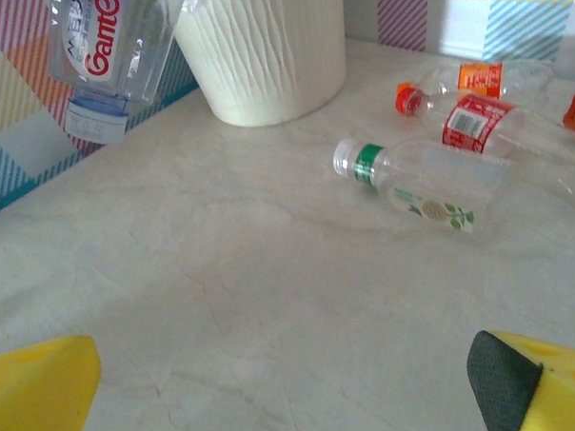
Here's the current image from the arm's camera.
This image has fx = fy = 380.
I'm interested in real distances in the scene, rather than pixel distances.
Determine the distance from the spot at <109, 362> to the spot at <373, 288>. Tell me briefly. approx 240 millimetres
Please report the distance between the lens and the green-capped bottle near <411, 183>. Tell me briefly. 328 millimetres from the camera.
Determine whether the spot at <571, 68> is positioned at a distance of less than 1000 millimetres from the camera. yep
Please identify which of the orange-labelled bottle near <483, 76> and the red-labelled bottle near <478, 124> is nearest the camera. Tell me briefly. The red-labelled bottle, it seems.
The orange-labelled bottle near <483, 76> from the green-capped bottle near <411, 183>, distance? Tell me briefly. That's roughly 174 millimetres.
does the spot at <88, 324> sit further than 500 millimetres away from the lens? nope
